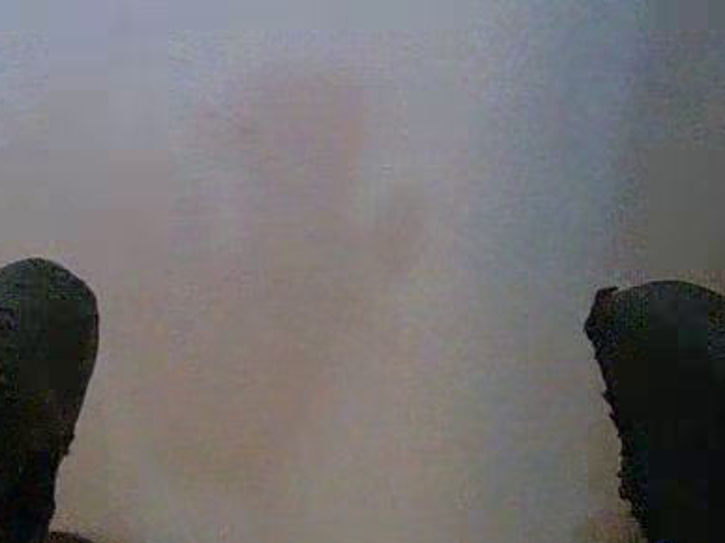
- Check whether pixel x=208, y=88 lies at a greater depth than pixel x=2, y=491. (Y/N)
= Y
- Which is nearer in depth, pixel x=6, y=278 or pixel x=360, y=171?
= pixel x=6, y=278
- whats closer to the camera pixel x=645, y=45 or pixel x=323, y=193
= pixel x=645, y=45
